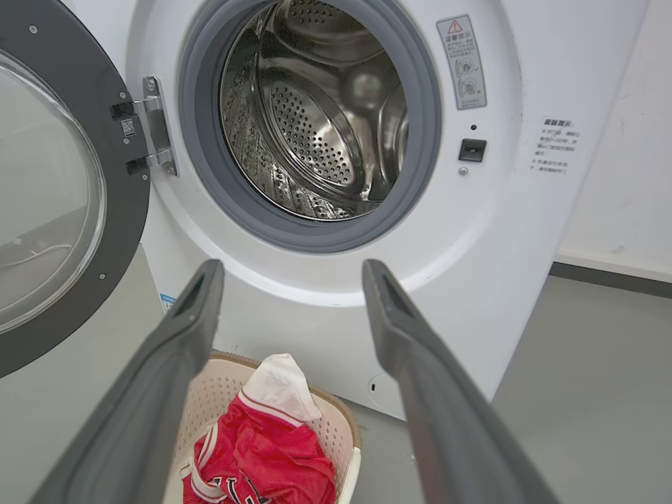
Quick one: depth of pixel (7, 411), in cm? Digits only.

59.2

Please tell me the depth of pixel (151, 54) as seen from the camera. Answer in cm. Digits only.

43.3

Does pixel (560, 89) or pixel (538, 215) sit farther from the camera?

pixel (538, 215)

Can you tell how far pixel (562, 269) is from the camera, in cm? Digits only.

99.0

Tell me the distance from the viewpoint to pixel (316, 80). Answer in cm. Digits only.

75.5

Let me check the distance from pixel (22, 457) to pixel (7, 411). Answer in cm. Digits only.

12.7

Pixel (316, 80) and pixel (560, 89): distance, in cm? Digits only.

55.0

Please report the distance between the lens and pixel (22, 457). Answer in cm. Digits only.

52.6

